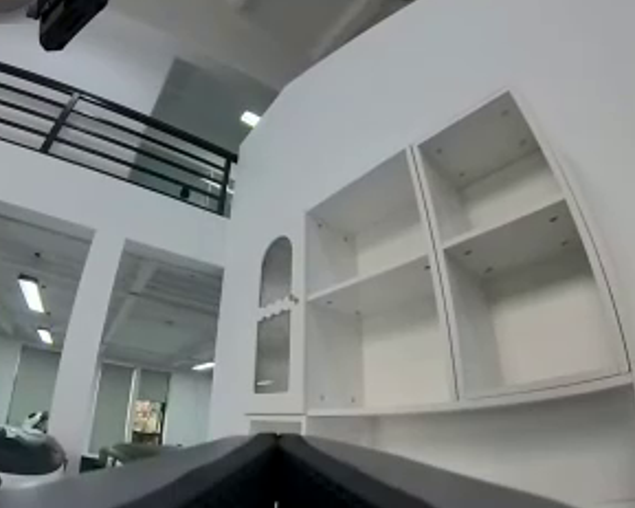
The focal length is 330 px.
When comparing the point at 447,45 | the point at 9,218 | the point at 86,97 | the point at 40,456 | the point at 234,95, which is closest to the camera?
the point at 40,456

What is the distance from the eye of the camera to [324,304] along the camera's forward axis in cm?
96.5

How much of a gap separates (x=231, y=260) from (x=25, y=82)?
2.52m

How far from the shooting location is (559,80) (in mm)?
807

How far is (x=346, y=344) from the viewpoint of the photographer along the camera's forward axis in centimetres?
99.1

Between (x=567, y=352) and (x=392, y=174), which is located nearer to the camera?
(x=567, y=352)

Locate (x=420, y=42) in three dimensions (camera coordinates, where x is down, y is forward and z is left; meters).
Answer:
(-0.961, 1.367, -0.485)

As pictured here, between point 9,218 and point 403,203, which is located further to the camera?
point 9,218

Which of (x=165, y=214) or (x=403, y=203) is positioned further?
(x=165, y=214)

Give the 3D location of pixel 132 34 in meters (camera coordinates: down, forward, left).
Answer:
(-2.590, 3.102, 2.059)

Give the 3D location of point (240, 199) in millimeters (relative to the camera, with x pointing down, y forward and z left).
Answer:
(-451, 2613, 618)

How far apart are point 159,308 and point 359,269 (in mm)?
3283

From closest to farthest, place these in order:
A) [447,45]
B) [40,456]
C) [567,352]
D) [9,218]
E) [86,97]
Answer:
[567,352] → [40,456] → [447,45] → [9,218] → [86,97]

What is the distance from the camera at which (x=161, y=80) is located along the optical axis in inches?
125.75

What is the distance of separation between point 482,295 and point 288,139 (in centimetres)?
178.0

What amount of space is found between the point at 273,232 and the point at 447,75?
1.21 meters

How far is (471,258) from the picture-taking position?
0.72 m

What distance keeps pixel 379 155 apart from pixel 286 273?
26.93 inches

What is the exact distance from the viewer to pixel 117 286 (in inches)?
114.62

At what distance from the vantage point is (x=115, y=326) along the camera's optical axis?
163.87 inches

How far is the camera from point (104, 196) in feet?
6.75

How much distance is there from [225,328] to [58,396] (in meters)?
1.12

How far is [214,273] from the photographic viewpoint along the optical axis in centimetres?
253.8
